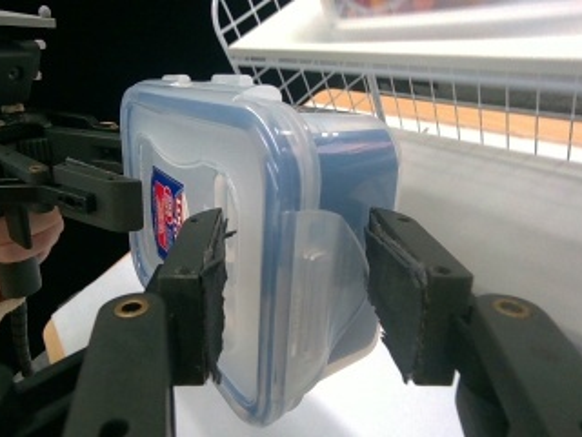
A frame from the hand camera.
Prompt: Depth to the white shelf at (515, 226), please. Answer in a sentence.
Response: In camera coordinates, the white shelf at (515, 226) has a depth of 33.3 cm.

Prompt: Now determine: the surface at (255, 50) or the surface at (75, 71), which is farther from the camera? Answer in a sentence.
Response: Checking the surface at (255, 50) against the surface at (75, 71), the farther from the camera turns out to be the surface at (75, 71).

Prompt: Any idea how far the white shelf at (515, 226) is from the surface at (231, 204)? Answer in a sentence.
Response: The segment joining the white shelf at (515, 226) and the surface at (231, 204) has a length of 30.0 cm.

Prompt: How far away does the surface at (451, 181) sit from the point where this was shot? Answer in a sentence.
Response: By my estimate, the surface at (451, 181) is 39.4 cm from the camera.

